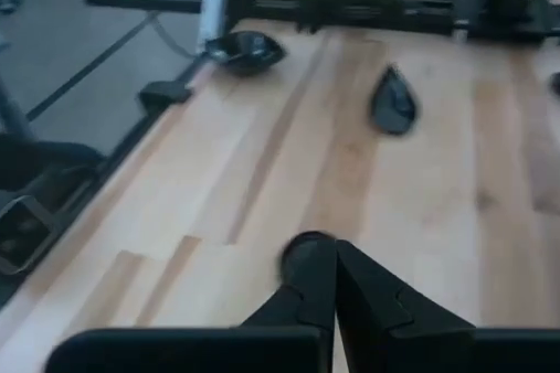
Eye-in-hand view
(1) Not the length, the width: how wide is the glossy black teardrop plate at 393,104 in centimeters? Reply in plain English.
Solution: The breadth of the glossy black teardrop plate at 393,104 is about 4.7 centimeters.
